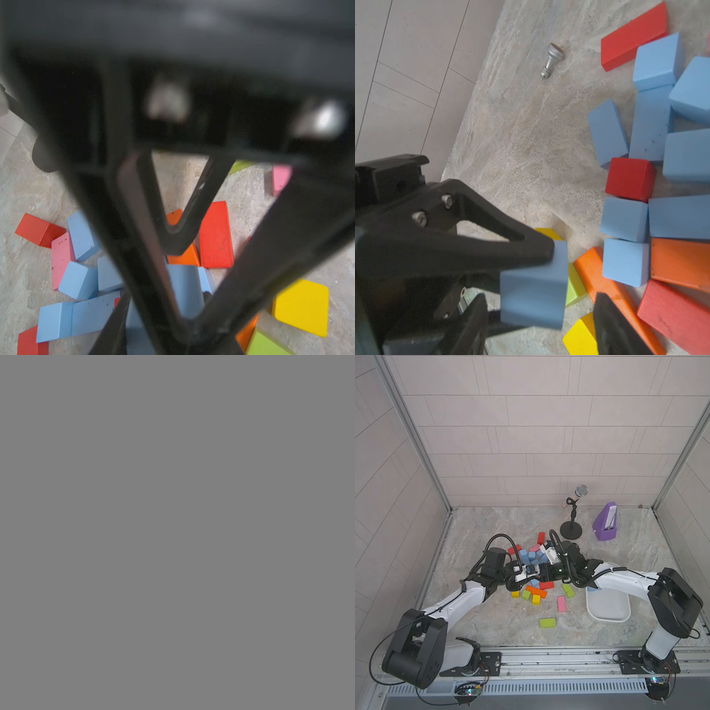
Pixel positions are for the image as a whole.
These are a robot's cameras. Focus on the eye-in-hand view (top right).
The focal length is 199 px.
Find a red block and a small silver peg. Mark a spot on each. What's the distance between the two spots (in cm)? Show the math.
Red block: pixel (630, 180), depth ≈ 16.6 cm
Small silver peg: pixel (553, 60), depth ≈ 28.3 cm
Difference in the image plane ≈ 17.3 cm
Depth difference = 28.3 - 16.6 = 11.7 cm
Distance = sqrt(difference in the image plane^2 + depth difference^2) = sqrt(17.3^2 + 11.7^2) = 20.9 cm
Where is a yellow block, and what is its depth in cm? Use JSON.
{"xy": [580, 336], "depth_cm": 17.3}
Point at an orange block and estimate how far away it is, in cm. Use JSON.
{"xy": [708, 270], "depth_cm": 13.4}
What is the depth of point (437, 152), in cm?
56.3
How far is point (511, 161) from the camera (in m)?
0.34
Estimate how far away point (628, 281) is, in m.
0.15
